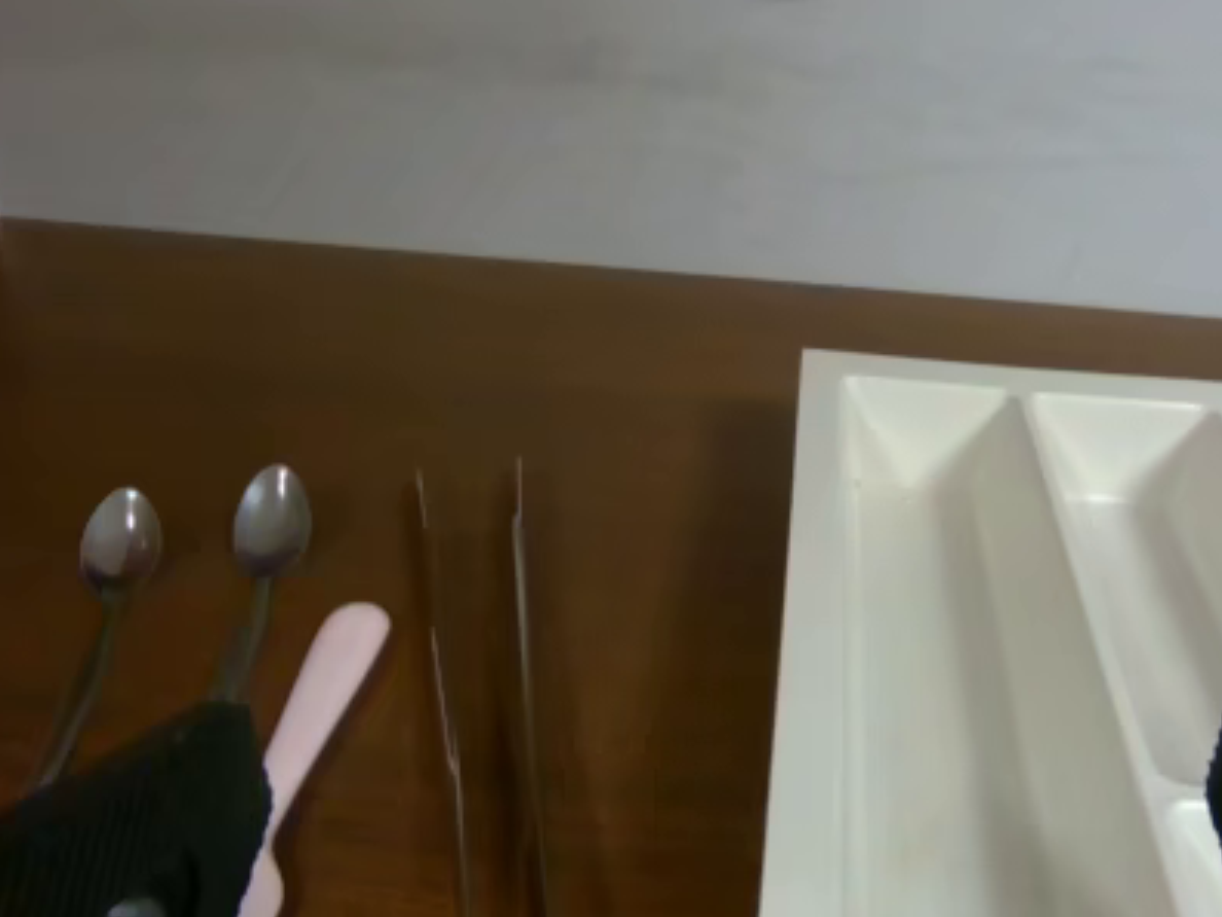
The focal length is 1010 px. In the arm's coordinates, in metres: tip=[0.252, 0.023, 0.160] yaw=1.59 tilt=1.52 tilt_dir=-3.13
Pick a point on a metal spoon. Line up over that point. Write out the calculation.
Metal spoon: pixel (273, 510)
Spot straight below the gripper: below the image
Error right in the image ≈ -0.167 m
Error up in the image ≈ 0.237 m
Image right, in the arm's axes = (cos(yaw), sin(yaw)) = (cos(1.59), sin(1.59)) = (-0.019, 1.000)
Image up, in the arm's axes = (-sin(yaw), cos(yaw)) = (-1.000, -0.019)
Move = error right × image right + error up × image up = -0.167 × (-0.019, 1.000) + 0.237 × (-1.000, -0.019) = (-0.234, -0.172) m
Target = tip + move = (0.252, 0.023) + (-0.234, -0.172) = (0.018, -0.149) m
Length of the move = √((-0.234)² + (-0.172)²) = 0.290 m
Lined up before moving (within 0.02 m)? 0.290 ≥ 0.02, so no
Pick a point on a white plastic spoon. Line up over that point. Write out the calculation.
White plastic spoon: pixel (350, 640)
Spot straight below the gripper: below the image
Error right in the image ≈ -0.123 m
Error up in the image ≈ 0.184 m
Image right, in the arm's axes = (cos(yaw), sin(yaw)) = (cos(1.59), sin(1.59)) = (-0.019, 1.000)
Image up, in the arm's axes = (-sin(yaw), cos(yaw)) = (-1.000, -0.019)
Move = error right × image right + error up × image up = -0.123 × (-0.019, 1.000) + 0.184 × (-1.000, -0.019) = (-0.182, -0.126) m
Target = tip + move = (0.252, 0.023) + (-0.182, -0.126) = (0.070, -0.103) m
Length of the move = √((-0.182)² + (-0.126)²) = 0.221 m
Lined up before moving (within 0.02 m)? 0.221 ≥ 0.02, so no
